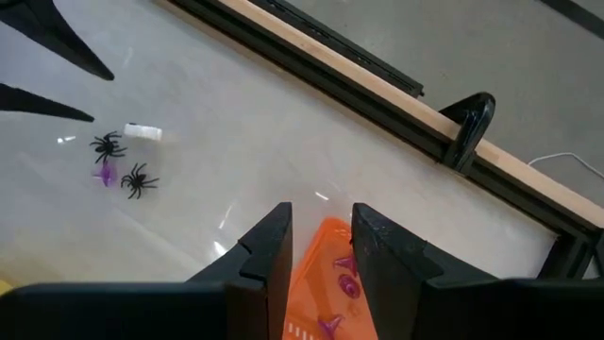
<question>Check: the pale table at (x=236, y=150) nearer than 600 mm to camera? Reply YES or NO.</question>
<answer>YES</answer>
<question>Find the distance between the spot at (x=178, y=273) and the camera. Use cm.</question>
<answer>28.0 cm from the camera.</answer>
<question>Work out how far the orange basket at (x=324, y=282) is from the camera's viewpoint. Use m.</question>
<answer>Looks like 0.280 m.</answer>
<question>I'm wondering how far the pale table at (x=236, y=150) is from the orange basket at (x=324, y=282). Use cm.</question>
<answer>Roughly 14.7 cm.</answer>
